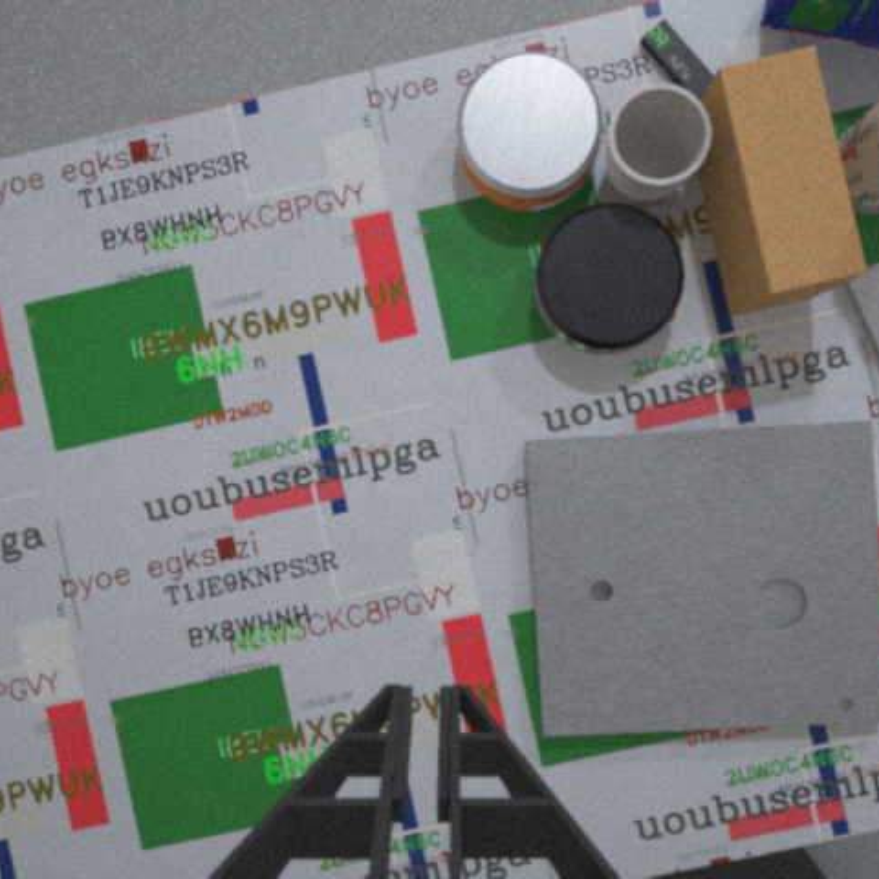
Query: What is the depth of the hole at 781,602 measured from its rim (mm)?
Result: 5
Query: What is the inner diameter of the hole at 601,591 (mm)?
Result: 13
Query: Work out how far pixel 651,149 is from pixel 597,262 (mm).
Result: 90
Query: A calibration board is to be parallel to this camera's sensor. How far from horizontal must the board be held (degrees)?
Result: 4
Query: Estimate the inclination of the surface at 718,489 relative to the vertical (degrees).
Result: 90
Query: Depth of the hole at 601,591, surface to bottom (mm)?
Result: 11
